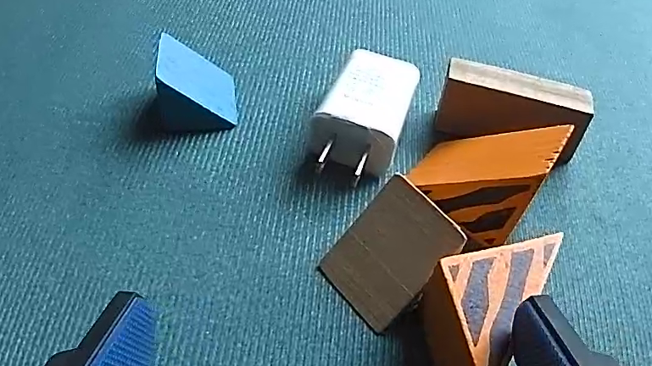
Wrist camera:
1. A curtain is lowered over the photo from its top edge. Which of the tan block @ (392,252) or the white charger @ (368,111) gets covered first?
The white charger.
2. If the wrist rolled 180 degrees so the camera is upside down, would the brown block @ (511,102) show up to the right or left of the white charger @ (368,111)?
Left.
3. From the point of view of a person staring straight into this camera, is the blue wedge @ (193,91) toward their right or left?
Right.
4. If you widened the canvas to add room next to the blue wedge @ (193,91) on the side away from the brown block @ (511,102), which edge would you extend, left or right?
Left.
